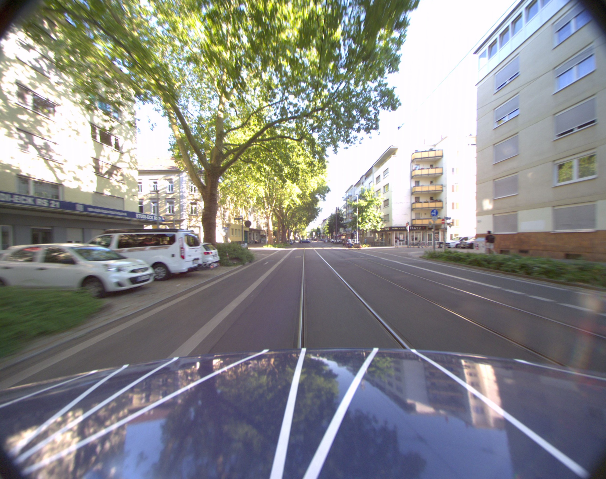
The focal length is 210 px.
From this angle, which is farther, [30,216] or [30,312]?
[30,216]

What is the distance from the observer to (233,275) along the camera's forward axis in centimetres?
1062

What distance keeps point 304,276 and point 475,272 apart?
28.7 feet

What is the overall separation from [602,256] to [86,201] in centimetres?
3285

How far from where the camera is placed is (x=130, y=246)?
932 cm

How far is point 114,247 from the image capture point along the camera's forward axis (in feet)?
27.0

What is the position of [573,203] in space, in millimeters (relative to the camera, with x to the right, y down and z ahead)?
(14990, -2141, 11827)

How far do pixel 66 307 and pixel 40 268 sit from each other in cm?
278

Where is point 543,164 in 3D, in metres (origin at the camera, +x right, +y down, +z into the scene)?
(14.99, -4.82, 13.30)

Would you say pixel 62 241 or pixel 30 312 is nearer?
pixel 30 312

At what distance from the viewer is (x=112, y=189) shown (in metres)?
18.9

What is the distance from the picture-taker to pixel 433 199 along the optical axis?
36.4 metres

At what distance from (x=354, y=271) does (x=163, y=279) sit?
829cm

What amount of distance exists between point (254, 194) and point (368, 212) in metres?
18.3

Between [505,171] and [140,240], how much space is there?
23.2 meters

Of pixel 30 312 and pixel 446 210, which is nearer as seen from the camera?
pixel 30 312

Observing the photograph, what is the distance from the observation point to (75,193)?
15837 millimetres

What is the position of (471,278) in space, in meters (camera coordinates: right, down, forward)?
(6.95, 1.51, 8.84)

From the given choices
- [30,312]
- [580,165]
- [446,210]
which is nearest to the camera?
[30,312]

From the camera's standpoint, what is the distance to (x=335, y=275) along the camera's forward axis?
31.6ft

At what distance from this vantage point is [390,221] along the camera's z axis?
3718 cm

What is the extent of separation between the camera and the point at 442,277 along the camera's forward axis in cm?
881

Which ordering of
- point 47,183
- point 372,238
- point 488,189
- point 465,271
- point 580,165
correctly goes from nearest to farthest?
1. point 465,271
2. point 580,165
3. point 47,183
4. point 488,189
5. point 372,238
